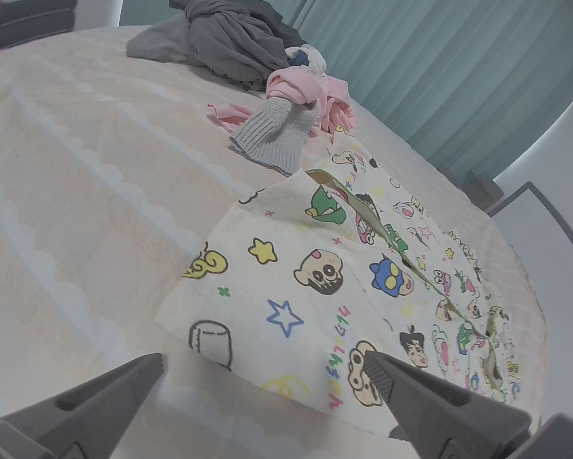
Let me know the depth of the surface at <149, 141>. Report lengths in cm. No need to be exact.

approx. 17 centimetres

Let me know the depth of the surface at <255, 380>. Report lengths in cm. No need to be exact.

approx. 10 centimetres

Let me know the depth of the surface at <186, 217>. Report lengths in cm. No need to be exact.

approx. 15 centimetres

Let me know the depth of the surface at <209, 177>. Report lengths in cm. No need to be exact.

approx. 18 centimetres

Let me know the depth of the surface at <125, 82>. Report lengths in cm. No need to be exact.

approx. 22 centimetres

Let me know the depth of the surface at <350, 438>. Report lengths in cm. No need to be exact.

approx. 10 centimetres

